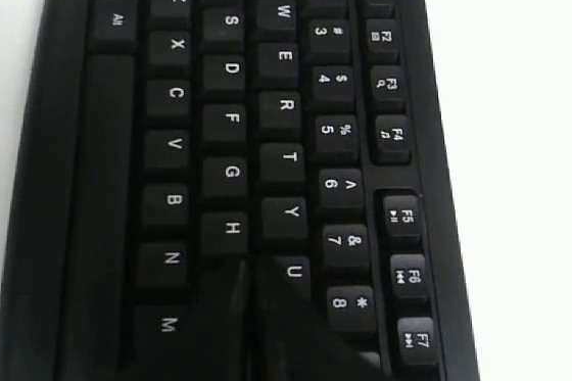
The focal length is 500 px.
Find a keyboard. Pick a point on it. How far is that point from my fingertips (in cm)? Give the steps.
Where the fingertips would meet: pixel (251, 322), depth ≈ 12.0 cm
Keyboard: pixel (230, 106), depth ≈ 17.2 cm
Ahead = object depth - fingertip depth = 17.2 - 12.0 = 5.2 cm
Right of the fingertips ≈ -0.7 cm
Down from the fingertips ≈ -5.9 cm
Distance = √(ahead² + right² + down²) = √(5.2² + (-0.7)² + (-5.9)²) = 7.9 cm
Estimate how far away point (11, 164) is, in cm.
18.2
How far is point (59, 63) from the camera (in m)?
0.179
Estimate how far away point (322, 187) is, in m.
0.165
